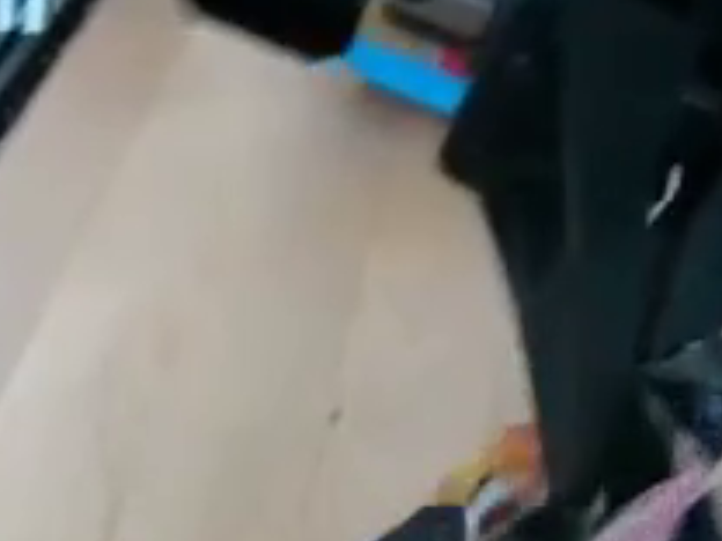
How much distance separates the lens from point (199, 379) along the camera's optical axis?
34.1 cm

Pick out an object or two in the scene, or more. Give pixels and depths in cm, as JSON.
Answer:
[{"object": "red-orange packet", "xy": [675, 435], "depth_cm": 15.4}]

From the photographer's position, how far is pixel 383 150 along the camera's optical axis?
1.387 ft

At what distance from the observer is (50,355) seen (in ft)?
1.154

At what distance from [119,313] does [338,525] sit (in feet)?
0.352

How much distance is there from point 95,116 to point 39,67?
51 mm

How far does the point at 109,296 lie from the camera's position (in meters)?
0.371

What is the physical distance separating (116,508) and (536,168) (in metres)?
0.177

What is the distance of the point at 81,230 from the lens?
39.5 cm

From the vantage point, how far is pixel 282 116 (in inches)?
17.36

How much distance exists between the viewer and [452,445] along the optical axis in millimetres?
315

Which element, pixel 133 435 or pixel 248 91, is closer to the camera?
pixel 133 435

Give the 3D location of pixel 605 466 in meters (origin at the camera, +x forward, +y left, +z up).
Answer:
(0.153, -0.034, -0.027)

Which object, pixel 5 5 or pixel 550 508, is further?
pixel 5 5

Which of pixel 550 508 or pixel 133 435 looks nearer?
pixel 550 508

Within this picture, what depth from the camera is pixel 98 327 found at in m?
0.360

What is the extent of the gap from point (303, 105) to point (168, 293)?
0.109m

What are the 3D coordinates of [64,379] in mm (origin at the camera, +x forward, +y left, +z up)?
(344, 83, -32)
